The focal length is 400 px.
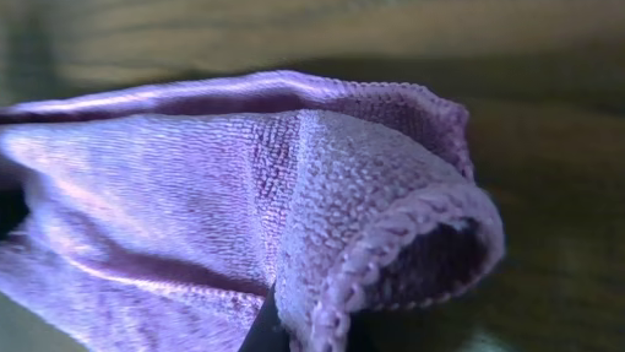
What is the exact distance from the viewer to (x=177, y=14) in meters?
0.161

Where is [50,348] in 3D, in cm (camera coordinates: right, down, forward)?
(-14.9, 9.8, 22.4)

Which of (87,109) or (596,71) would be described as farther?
(87,109)

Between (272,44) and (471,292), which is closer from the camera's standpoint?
(471,292)

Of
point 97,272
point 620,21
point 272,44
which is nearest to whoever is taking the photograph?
point 620,21

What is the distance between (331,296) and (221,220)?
3.00 inches

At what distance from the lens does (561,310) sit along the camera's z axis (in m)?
0.090

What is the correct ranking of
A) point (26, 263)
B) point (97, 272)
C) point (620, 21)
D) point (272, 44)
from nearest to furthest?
1. point (620, 21)
2. point (272, 44)
3. point (97, 272)
4. point (26, 263)

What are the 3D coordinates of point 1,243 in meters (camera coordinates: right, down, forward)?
(-0.175, 0.038, 0.219)

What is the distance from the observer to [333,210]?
83 millimetres

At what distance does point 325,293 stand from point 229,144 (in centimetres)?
7.5

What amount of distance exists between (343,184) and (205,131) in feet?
0.231

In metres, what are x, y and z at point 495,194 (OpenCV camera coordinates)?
(0.044, 0.004, 0.096)

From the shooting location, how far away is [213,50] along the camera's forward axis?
149 millimetres

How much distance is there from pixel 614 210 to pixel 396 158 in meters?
0.046

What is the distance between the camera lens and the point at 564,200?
0.089m

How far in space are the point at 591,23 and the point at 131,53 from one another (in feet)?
0.568

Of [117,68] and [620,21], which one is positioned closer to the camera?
[620,21]

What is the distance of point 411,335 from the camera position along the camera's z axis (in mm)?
109

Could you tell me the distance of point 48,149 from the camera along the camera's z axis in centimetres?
19.2

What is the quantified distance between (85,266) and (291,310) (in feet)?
0.479

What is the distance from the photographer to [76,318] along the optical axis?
184mm

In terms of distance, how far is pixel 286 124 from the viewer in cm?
12.2
